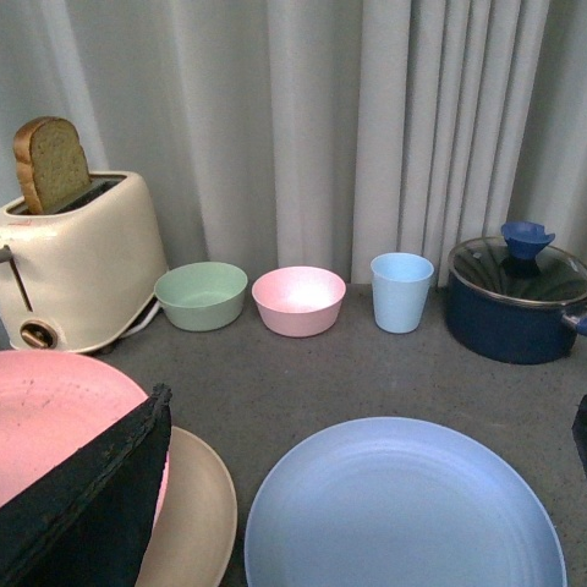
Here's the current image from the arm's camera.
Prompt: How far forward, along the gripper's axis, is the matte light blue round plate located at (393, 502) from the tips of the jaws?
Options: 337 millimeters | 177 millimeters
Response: 177 millimeters

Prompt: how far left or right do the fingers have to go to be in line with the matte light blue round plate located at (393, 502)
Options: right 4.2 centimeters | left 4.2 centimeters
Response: right 4.2 centimeters

